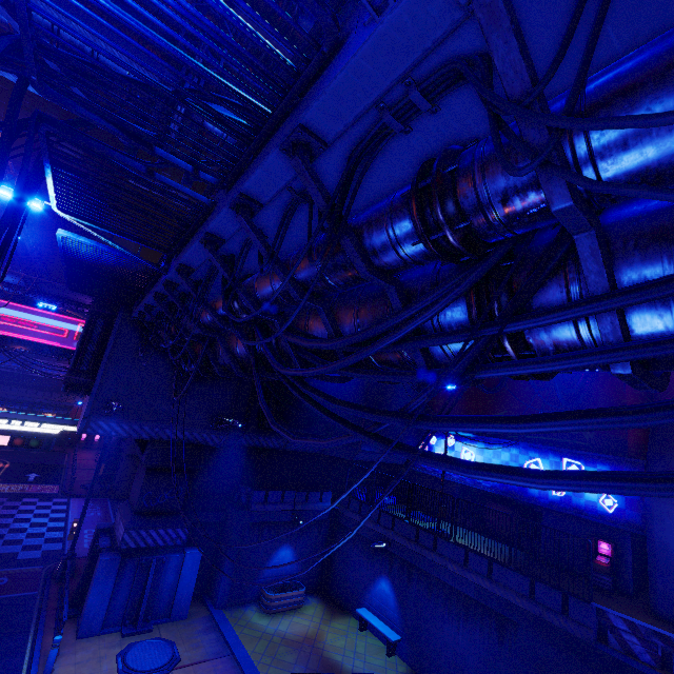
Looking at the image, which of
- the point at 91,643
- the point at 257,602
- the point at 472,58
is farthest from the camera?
the point at 257,602

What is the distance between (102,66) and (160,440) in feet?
49.7

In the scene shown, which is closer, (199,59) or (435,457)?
(435,457)

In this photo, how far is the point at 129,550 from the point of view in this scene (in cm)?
1422

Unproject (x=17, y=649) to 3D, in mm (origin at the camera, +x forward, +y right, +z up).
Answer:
(11945, -11329, -11068)

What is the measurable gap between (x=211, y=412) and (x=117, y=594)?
25.4 feet

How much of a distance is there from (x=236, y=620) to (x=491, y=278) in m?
18.8

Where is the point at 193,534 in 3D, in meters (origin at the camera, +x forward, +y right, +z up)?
(16.77, -7.15, -9.82)

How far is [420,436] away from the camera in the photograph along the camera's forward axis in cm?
2455

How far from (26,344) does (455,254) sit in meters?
36.0

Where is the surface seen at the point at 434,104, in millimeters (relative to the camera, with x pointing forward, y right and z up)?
(2859, 827, 1970)

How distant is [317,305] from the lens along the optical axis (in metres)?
5.14

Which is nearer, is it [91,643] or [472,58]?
[472,58]

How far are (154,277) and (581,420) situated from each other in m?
9.96

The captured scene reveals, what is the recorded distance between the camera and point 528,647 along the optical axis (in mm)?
11195

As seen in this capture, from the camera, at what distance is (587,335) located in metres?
2.93

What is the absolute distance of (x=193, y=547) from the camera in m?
15.7

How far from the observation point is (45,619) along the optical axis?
43.7ft

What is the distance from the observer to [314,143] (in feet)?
11.0

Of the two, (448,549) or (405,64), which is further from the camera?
(448,549)

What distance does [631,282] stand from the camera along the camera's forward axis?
2580 millimetres

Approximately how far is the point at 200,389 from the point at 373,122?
15068mm

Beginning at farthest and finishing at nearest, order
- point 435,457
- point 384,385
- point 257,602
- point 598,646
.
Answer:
point 384,385
point 257,602
point 598,646
point 435,457
